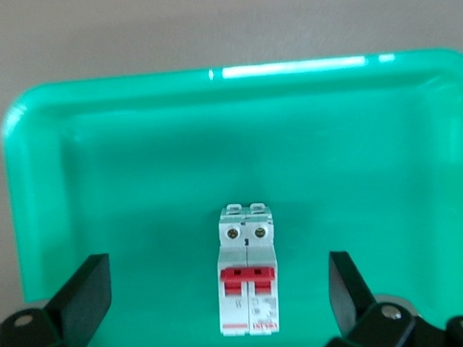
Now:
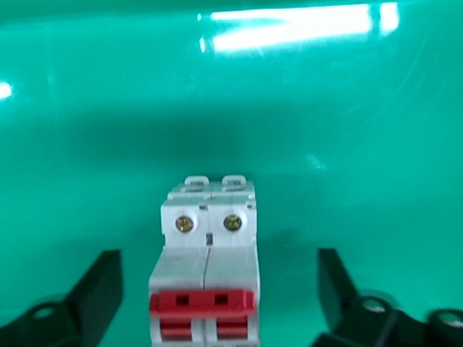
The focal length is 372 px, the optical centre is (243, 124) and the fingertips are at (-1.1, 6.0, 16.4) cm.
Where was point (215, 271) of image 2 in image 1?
[252, 258]
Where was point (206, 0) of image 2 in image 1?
[235, 98]
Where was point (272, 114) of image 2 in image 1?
[280, 164]
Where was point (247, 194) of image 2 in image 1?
[267, 215]
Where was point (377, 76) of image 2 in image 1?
[345, 139]
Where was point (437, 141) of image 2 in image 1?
[386, 179]
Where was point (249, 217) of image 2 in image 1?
[269, 229]
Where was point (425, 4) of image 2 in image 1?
[374, 95]
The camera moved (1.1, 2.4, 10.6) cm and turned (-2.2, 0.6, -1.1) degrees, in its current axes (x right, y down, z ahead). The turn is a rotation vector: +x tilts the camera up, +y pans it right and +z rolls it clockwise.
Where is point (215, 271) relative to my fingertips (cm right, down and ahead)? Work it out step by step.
Match in image 1: (252, 258)
Lens distortion: small
With the camera's turn undone = (252, 258) rotated by (2.2, -0.6, 1.1) degrees = (246, 242)
Shift in x = 246 - 215 = 31 px
Pixels from centre = 246 - 243 = 3 px
Depth = (focal length * move right - pixels from centre * move ahead) / shift = (372 * 1.1 - 3 * 10.6) / 31 = (409.2 - 31.8) / 31 = 377.4 / 31 = 12.2 cm
Right of the camera = (x - centre x) * depth / focal length = (215 - 243) * 12.2 / 372 = -0.9 cm
Down from the camera = (y - centre y) * depth / focal length = (271 - 124) * 12.2 / 372 = 4.8 cm
Offset = (right, down, depth) - fingertips = (-0.9, 4.8, 12.2) - (-1.1, 6.0, 16.4) = (0.2, -1.2, -4.2) cm
Between the fingers? maybe
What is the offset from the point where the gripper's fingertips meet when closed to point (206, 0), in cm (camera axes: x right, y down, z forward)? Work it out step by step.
Match in image 1: (235, 98)
Lens distortion: small
With the camera's turn undone = (235, 98) rotated by (2.2, -0.6, 1.1) degrees = (232, 83)
Shift in y = 83 - 0 = 83 px
Pixels from centre = 83 - 124 = -41 px
Depth = (focal length * move down - pixels from centre * move ahead) / shift = (372 * 2.4 - (-41) * 10.6) / 83 = (892.8 - (-434.6)) / 83 = 1327.4 / 83 = 16.0 cm
Right of the camera = (x - centre x) * depth / focal length = (206 - 243) * 16.0 / 372 = -1.6 cm
Down from the camera = (y - centre y) * depth / focal length = (0 - 124) * 16.0 / 372 = -5.3 cm
Offset = (right, down, depth) - fingertips = (-1.6, -5.3, 16.0) - (-1.1, 6.0, 16.4) = (-0.5, -11.3, -0.4) cm
Between the fingers? no
